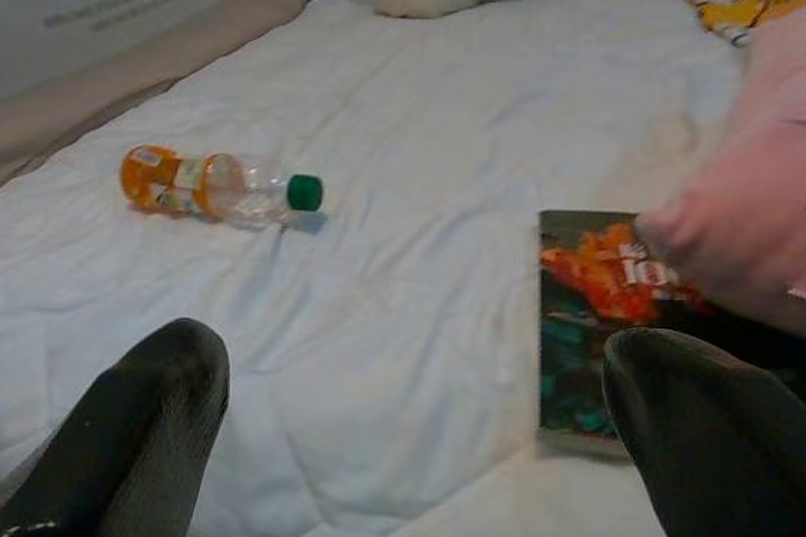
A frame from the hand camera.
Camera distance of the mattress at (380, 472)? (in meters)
0.307 m
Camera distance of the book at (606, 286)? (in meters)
0.360 m
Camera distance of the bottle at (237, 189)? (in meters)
0.510 m
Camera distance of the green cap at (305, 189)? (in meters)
0.463 m
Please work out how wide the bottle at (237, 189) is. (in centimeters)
5.8 cm
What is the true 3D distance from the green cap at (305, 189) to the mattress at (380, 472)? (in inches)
9.6 in
